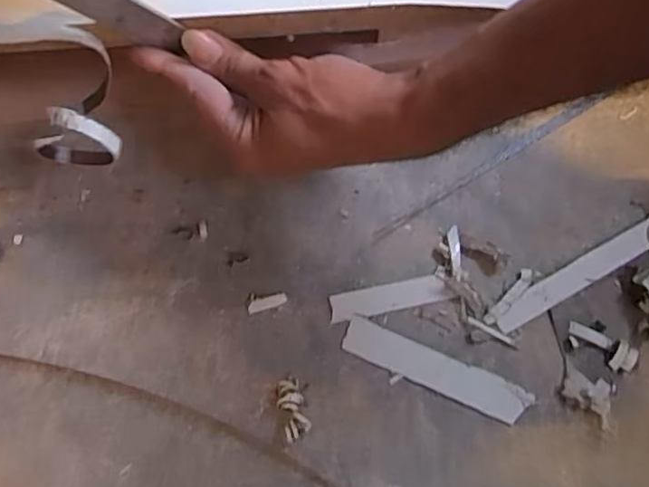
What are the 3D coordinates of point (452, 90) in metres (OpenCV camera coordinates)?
(0.060, -0.073, 0.275)

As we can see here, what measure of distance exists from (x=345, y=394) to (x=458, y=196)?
166mm

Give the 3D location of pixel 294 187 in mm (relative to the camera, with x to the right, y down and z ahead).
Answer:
(-23, -42, 434)

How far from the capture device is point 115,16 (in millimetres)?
308

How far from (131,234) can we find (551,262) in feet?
1.00

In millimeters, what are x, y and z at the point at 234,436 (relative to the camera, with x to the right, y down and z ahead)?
(-58, 125, 376)

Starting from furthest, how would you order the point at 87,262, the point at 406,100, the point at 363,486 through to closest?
1. the point at 87,262
2. the point at 363,486
3. the point at 406,100

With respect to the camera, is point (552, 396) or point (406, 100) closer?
point (406, 100)

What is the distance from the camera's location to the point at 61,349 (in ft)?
1.29

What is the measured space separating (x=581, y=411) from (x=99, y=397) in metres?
0.32

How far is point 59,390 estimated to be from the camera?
1.264 ft

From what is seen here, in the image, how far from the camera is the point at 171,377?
0.39m

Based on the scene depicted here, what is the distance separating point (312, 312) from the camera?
405 millimetres

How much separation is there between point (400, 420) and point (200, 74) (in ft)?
0.82

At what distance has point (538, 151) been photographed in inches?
17.68

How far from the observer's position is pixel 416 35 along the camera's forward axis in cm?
45.2

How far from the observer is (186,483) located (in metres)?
0.37

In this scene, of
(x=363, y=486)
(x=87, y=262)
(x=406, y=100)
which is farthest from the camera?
(x=87, y=262)

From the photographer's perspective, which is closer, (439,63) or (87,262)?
(439,63)

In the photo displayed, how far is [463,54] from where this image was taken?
0.902ft

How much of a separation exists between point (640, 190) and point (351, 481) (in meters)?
0.30

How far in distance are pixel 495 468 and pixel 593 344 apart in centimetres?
10.6
